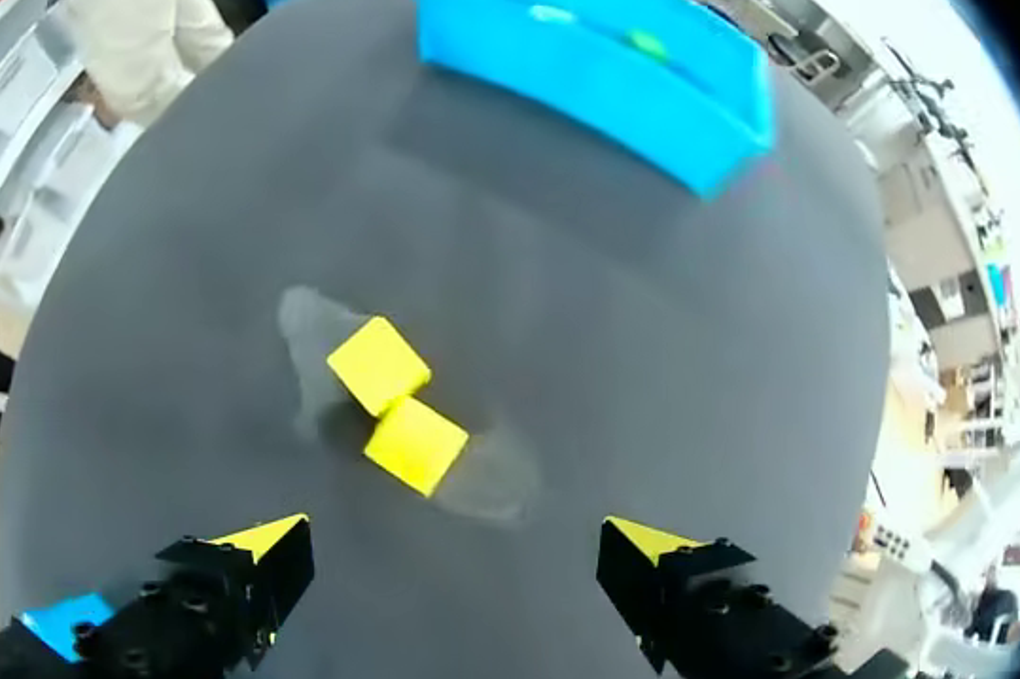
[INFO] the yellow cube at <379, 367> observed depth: 16 centimeters
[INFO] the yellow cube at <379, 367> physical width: 3 centimeters
